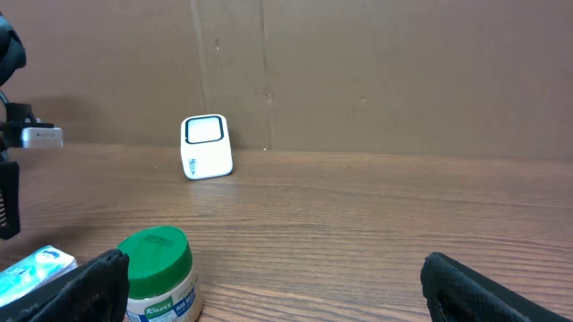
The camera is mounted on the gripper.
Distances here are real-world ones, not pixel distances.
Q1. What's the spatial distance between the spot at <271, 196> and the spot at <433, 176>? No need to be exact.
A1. 29cm

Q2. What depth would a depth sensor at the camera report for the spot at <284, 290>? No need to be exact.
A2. 31cm

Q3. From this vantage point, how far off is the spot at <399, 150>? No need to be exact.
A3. 60cm

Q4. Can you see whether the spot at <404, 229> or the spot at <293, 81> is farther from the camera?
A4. the spot at <293, 81>

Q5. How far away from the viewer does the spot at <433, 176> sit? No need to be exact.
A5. 51cm

